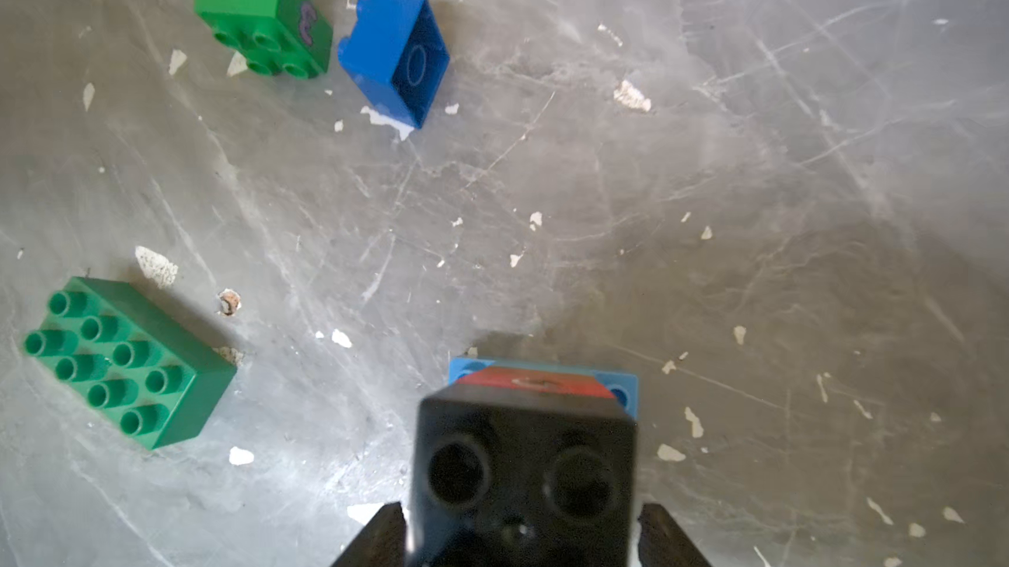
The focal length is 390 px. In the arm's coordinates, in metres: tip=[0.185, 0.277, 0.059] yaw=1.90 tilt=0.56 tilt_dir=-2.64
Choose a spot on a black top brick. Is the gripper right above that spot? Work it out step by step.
Black top brick: at (520, 523)
Where the gripper would land: (516, 527)
Gap right in the image: about 0.003 m
Gap up in the image: about 0.011 m
Image right, in the arm's axes = (cos(yaw), sin(yaw)) = (cos(1.90), sin(1.90)) = (-0.323, 0.946)
Image up, in the arm's axes = (-sin(yaw), cos(yaw)) = (-0.946, -0.323)
Move = gap right * image right + gap up * image up = 0.003 * (-0.323, 0.946) + 0.011 * (-0.946, -0.323) = (-0.011, -0.001) m
New position = tip + move = (0.185, 0.277) + (-0.011, -0.001) = (0.174, 0.276) m
Length of the move = sqrt((-0.011)^2 + (-0.001)^2) = 0.011 m
Lined up (within 0.02 m)? 0.011 < 0.02, so yes
